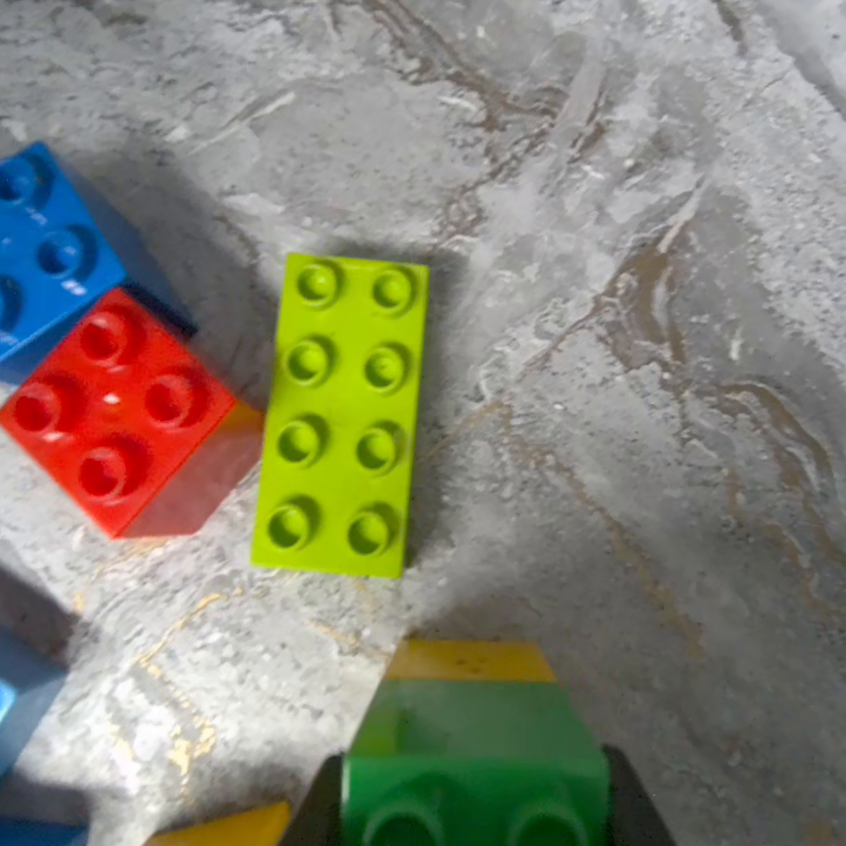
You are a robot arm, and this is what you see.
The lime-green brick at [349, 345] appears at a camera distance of 145 millimeters.
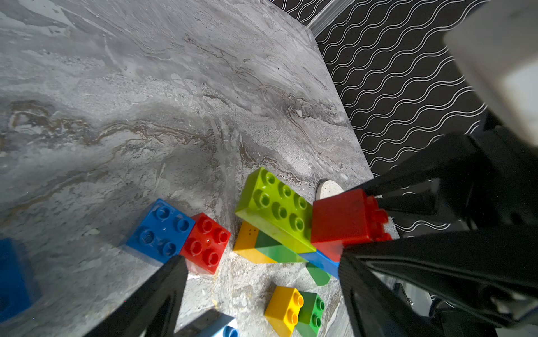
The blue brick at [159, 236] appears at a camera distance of 126 millimeters.
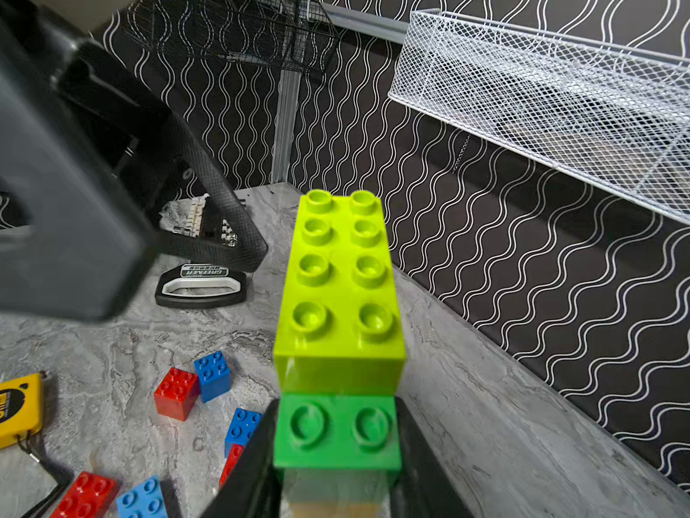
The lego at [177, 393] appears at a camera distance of 309 millimeters.
